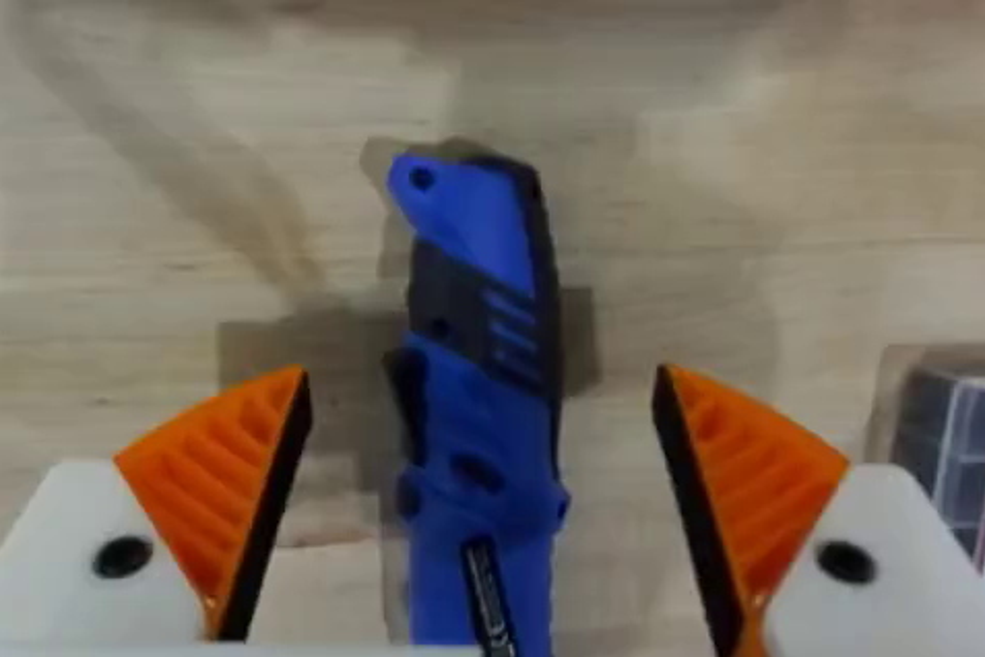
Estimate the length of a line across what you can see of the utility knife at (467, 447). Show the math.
Physical size ~ 4.6 cm
Endpoints: (404, 450), (557, 443)
Size in pixels = sqrt((557 - 404)**2 + (450 - 443)**2) = 153 px
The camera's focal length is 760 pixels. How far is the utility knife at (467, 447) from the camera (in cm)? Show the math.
Depth = focal length * physical size / size in pixels = 760 * 4.6 / 153 = 22.8 cm
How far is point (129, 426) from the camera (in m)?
0.243
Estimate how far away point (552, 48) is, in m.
0.236
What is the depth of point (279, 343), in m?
0.244
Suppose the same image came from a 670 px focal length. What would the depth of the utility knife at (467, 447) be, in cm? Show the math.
Depth = focal length * physical size / size in pixels = 670 * 4.6 / 153 = 20.1 cm
